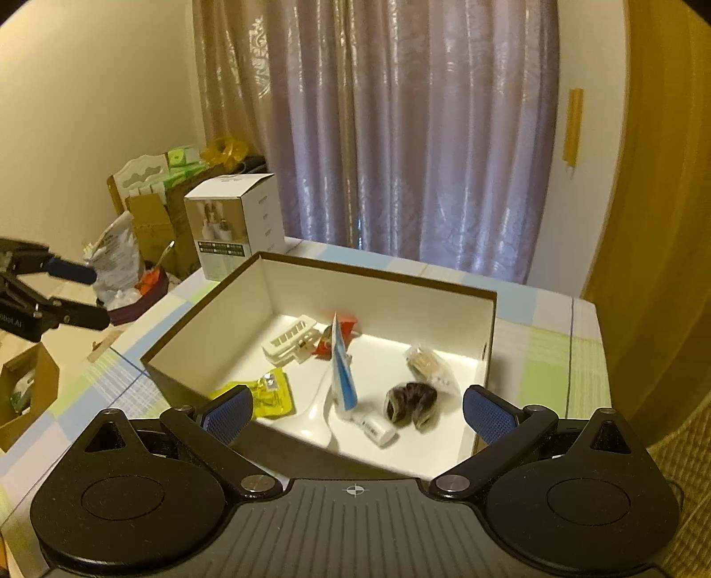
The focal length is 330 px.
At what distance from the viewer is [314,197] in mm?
1597

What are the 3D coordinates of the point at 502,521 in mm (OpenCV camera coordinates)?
(25, 36, 44)

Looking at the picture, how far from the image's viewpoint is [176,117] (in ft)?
5.00

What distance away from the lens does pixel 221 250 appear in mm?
576

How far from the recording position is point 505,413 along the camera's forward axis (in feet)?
0.31

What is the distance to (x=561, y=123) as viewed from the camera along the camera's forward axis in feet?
2.67

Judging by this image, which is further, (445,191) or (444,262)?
(444,262)

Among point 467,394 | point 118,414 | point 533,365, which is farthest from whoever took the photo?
point 533,365

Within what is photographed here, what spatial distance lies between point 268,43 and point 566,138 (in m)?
1.40

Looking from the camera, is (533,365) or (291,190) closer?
(533,365)

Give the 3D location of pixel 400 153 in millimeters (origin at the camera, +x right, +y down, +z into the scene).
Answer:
(198, -678, 1343)

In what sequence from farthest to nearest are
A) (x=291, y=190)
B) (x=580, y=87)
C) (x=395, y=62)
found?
(x=291, y=190)
(x=395, y=62)
(x=580, y=87)

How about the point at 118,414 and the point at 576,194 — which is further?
the point at 576,194

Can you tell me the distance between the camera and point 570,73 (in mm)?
645

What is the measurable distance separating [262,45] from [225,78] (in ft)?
1.14

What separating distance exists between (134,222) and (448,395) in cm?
134.0

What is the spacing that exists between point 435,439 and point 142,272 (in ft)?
4.10

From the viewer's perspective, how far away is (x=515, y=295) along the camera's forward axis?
55.3cm

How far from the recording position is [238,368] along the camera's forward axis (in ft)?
1.48

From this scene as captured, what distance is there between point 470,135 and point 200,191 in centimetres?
110.0

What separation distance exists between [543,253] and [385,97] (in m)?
0.91

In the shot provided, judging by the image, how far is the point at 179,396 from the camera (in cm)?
30.2

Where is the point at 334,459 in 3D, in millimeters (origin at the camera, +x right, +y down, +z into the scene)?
(-16, 114, 231)
